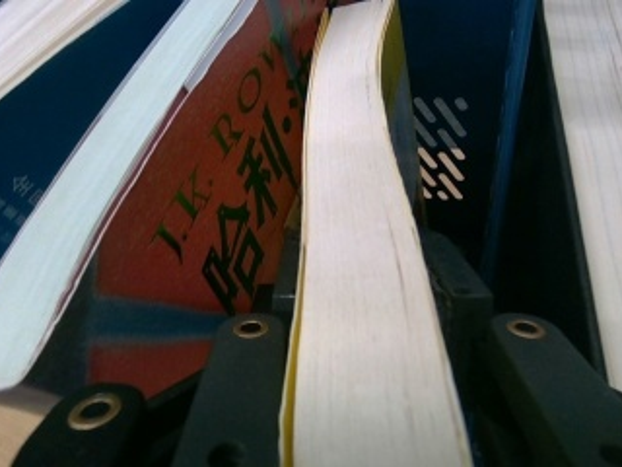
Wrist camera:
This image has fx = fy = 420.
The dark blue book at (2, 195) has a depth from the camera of 109 millimeters.
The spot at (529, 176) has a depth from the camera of 109 millimeters.
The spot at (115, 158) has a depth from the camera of 77 millimeters.
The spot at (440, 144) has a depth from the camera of 245 millimeters.
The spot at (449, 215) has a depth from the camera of 295 millimeters.
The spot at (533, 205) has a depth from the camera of 105 millimeters.
